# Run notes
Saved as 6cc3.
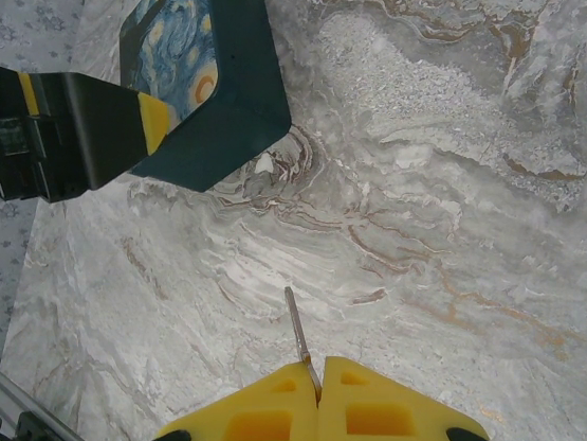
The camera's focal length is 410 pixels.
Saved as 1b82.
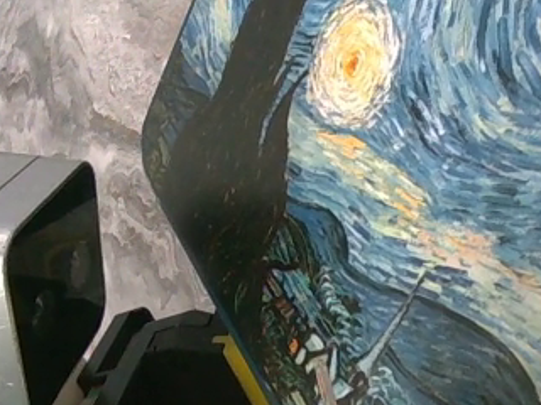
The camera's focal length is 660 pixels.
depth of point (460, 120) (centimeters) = 10
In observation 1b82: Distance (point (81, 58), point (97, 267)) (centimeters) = 30
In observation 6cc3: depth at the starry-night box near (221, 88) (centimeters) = 27
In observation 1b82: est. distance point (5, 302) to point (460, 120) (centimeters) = 8
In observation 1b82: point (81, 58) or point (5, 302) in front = point (5, 302)
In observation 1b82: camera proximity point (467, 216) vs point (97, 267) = point (467, 216)
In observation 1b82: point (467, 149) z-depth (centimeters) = 10
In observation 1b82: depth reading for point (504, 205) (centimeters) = 9
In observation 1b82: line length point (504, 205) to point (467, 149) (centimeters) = 1
